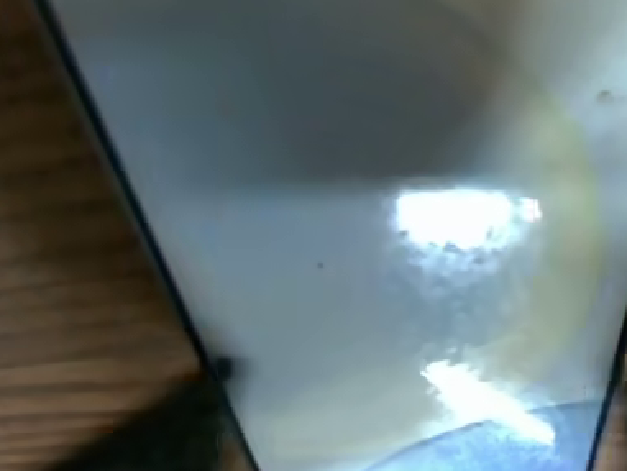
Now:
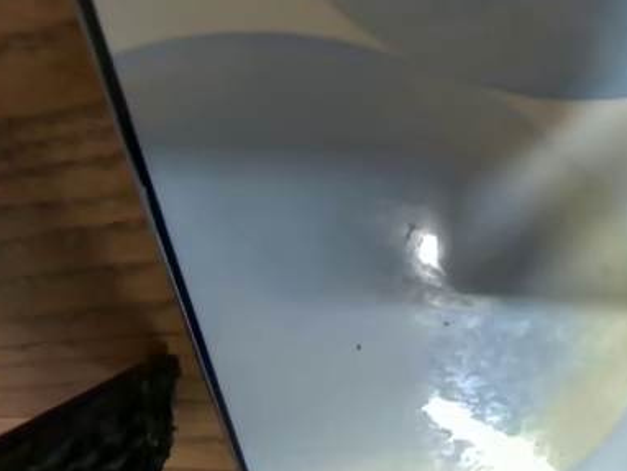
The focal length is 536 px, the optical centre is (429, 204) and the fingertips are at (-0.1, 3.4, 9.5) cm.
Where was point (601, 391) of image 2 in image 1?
[560, 295]
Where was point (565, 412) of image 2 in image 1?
[529, 318]
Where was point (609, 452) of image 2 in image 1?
[576, 354]
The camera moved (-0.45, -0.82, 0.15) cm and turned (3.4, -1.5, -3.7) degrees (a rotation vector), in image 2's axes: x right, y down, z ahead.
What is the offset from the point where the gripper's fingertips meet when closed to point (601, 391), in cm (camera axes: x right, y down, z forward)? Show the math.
In image 1: (560, 295)
Lens distortion: small
Corrected for the turn = (560, 295) rotated by (-3.4, 1.5, 3.7) degrees = (569, 338)
Disparity in y = 338 - 391 = -53 px
Pixels from centre = 338 - 204 = 134 px
Depth = (focal length * move down - pixels from centre * move ahead) / disparity = (536 * (-0.82) - 134 * 0.15) / (-53) = (-439.52 - 20.1) / (-53) = -459.62 / (-53) = 8.7 cm
Right of the camera = (x - centre x) * depth / focal length = (601 - 429) * 8.7 / 536 = 2.8 cm
Down from the camera = (y - centre y) * depth / focal length = (391 - 204) * 8.7 / 536 = 3.0 cm
Offset = (right, down, depth) - fingertips = (2.8, 3.0, 8.7) - (-0.1, 3.4, 9.5) = (2.9, -0.4, -0.8) cm
Between the fingers? maybe
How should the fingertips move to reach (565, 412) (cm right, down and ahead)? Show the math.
In image 1: (529, 318)
Lens distortion: small
Corrected for the turn = (529, 318) rotated by (-3.4, 1.5, 3.7) degrees = (536, 359)
Disparity in y = 359 - 412 = -53 px
Pixels from centre = 359 - 204 = 155 px
Depth = (focal length * move down - pixels from centre * move ahead) / disparity = (536 * (-0.82) - 155 * 0.15) / (-53) = (-439.52 - 23.25) / (-53) = -462.77 / (-53) = 8.7 cm
Right of the camera = (x - centre x) * depth / focal length = (565 - 429) * 8.7 / 536 = 2.2 cm
Down from the camera = (y - centre y) * depth / focal length = (412 - 204) * 8.7 / 536 = 3.4 cm
Offset = (right, down, depth) - fingertips = (2.2, 3.4, 8.7) - (-0.1, 3.4, 9.5) = (2.3, 0.0, -0.8) cm
Between the fingers? maybe
